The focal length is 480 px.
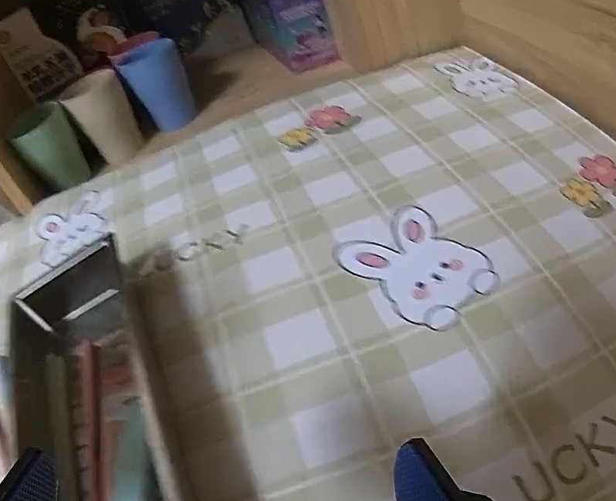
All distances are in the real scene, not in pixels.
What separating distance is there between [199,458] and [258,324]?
0.289 feet

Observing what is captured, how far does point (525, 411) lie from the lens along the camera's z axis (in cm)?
20.8

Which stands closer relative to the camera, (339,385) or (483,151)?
(339,385)

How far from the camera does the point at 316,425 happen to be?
0.23 metres

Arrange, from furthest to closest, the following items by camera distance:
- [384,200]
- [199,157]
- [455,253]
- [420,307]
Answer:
[199,157] > [384,200] > [455,253] > [420,307]

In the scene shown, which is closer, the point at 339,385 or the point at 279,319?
the point at 339,385

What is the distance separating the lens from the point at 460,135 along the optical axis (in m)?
0.38

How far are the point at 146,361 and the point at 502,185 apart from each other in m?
0.27

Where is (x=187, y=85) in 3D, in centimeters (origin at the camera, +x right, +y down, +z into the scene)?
(-13.7, -20.2, 54.0)

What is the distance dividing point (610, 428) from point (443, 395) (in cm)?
9.2

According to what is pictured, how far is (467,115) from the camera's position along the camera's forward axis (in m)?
0.40

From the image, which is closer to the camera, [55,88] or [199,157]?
[199,157]

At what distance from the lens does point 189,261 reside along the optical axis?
338mm

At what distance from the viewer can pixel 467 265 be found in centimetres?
28.2

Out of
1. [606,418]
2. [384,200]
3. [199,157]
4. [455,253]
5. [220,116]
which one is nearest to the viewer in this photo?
[606,418]

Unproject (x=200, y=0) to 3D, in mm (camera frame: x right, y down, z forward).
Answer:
(-143, -387, 644)

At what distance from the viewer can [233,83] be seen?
2.020 ft

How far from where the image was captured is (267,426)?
23.0cm

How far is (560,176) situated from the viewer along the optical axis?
0.32 m

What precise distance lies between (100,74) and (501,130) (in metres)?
0.43

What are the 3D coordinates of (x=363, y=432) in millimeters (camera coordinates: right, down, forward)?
(29, 87, 220)

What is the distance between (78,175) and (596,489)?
56.3cm

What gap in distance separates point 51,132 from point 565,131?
0.50m
